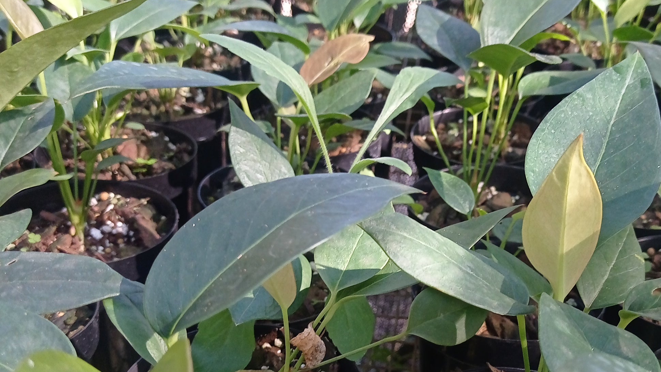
Q1. What's the depth to the yellow-green new leaf @ (563,221)?
A1. 475 millimetres, roughly.

Q2. Please compare the point at (588,191) and the point at (361,274) and say which is nearer to the camera.
A2. Looks like the point at (588,191).

Q3. How far off is the point at (49,285) from whoever took this picture?
A3. 492 millimetres, roughly.

